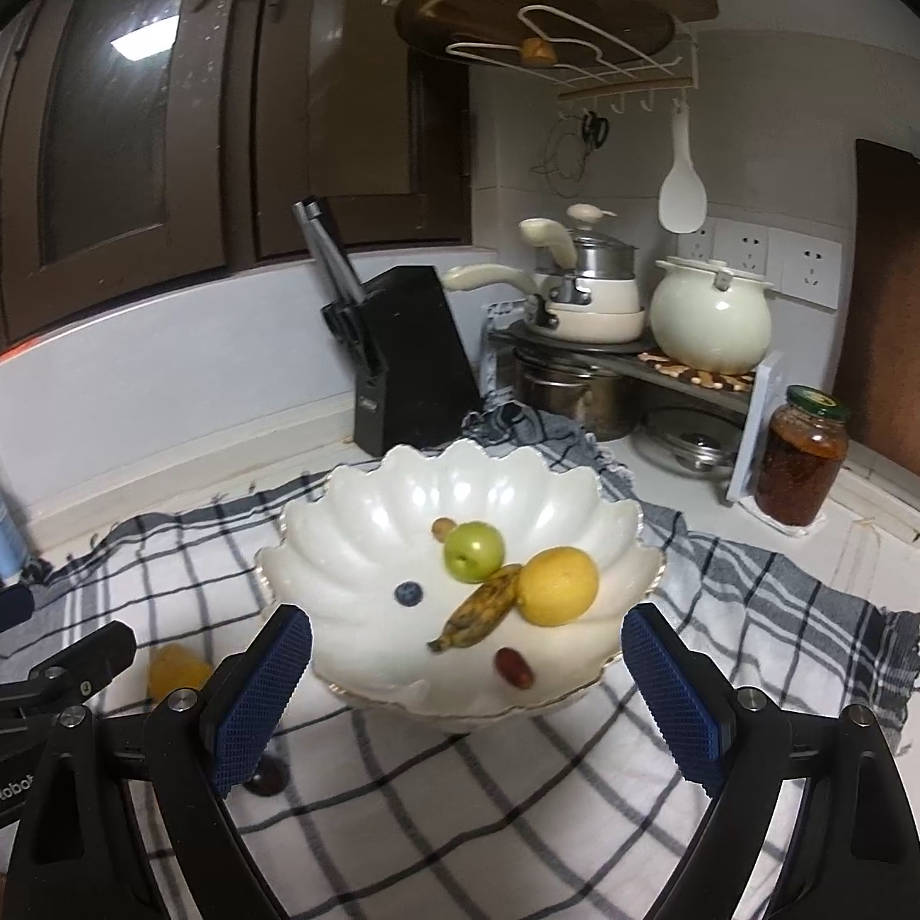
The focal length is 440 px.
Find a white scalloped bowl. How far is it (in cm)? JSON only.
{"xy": [351, 544], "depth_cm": 36.6}
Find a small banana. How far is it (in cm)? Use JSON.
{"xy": [477, 618], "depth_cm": 28.1}
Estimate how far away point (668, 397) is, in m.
0.59
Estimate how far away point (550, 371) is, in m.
0.55
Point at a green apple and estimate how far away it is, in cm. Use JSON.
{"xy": [473, 548], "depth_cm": 32.4}
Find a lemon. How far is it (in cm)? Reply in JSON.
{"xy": [559, 582], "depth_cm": 27.9}
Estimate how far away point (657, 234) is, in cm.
53.9
